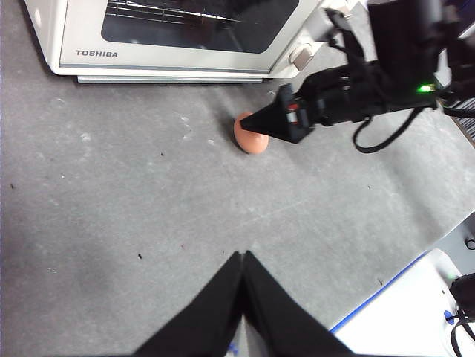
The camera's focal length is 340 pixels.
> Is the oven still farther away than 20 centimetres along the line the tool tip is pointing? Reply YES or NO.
YES
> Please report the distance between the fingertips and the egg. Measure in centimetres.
32.4
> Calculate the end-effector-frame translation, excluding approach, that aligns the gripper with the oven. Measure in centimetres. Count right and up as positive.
[-15.3, 7.1]
